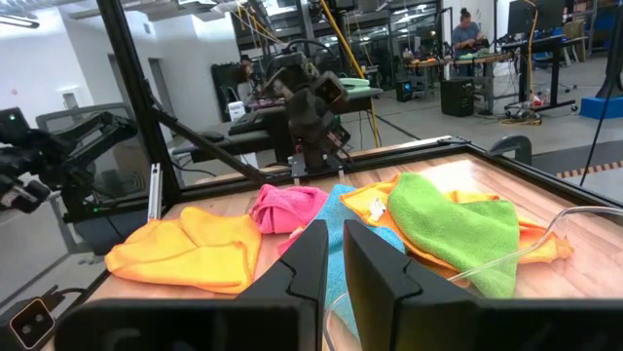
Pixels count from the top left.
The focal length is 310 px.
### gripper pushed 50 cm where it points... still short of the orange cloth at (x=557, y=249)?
No

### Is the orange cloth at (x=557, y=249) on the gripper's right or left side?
That's right.

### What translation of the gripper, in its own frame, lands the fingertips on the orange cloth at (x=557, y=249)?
It's 27.1 cm to the right, 14.3 cm down and 20.6 cm forward in the gripper's frame.

